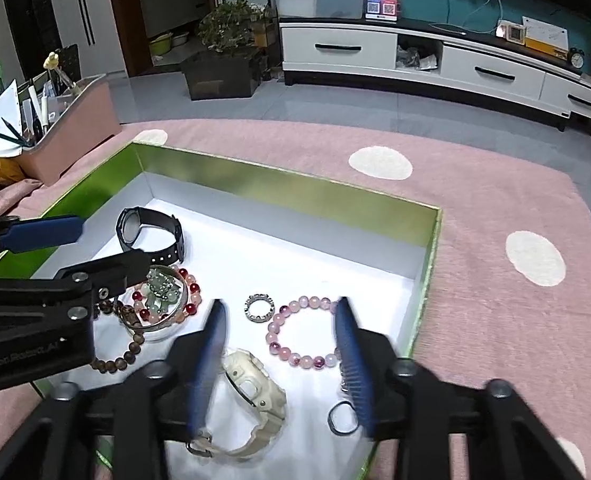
Depth reading at the spot at (14,244)?
=> ~5.2 inches
Next, the distance between the spot at (456,213) and the spot at (32,39).
=> ~167.2 inches
If I'm looking through this camera, how far away is the spot at (334,385)?
=> ~7.5 inches
Is the spot at (32,39) farther from the camera than the spot at (304,432), or is it the other way around?
=> the spot at (32,39)
Find the distance between the spot at (456,213) and the camera.
=> ~11.6 inches
distance from camera to the spot at (399,69)?
=> ~57.6 inches
